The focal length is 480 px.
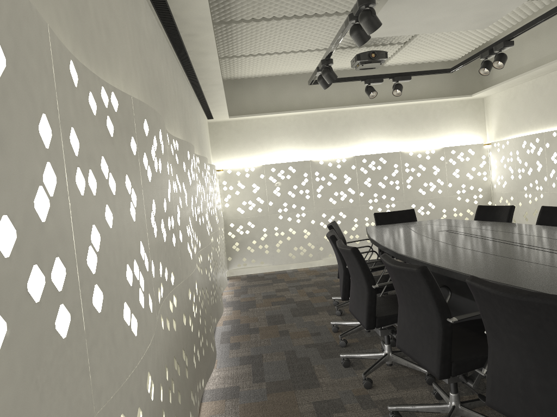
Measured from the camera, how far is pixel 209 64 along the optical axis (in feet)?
11.2

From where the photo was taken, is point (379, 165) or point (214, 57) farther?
point (379, 165)

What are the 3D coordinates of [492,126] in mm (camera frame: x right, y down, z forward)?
(2818, -1078, 6351)

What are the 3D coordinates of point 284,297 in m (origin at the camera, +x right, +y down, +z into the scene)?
(0.06, 0.89, 4.84)

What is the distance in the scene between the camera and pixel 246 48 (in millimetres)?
4747

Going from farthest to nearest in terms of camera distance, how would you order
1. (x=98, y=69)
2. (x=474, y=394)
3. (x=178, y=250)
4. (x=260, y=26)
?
(x=260, y=26)
(x=474, y=394)
(x=178, y=250)
(x=98, y=69)

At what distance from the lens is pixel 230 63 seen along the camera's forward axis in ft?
17.2

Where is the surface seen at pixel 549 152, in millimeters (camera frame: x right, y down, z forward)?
(2887, -594, 5136)

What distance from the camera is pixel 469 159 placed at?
636 cm

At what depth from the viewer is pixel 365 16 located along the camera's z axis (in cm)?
254

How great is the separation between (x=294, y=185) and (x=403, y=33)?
3011 mm

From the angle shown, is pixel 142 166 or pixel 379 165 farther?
pixel 379 165

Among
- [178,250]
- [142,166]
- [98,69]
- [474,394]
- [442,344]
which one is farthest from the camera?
[474,394]

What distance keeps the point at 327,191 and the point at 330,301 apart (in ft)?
6.73

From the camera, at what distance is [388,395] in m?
2.45

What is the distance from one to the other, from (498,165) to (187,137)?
174 inches

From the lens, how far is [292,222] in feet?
20.4

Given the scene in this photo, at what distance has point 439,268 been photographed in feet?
7.52

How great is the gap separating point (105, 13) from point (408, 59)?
16.7ft

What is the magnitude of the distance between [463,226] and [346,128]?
2.90 metres

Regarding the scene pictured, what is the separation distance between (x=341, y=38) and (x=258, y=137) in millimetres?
3103

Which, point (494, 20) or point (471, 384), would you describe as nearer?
point (471, 384)

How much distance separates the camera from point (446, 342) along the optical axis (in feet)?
6.05
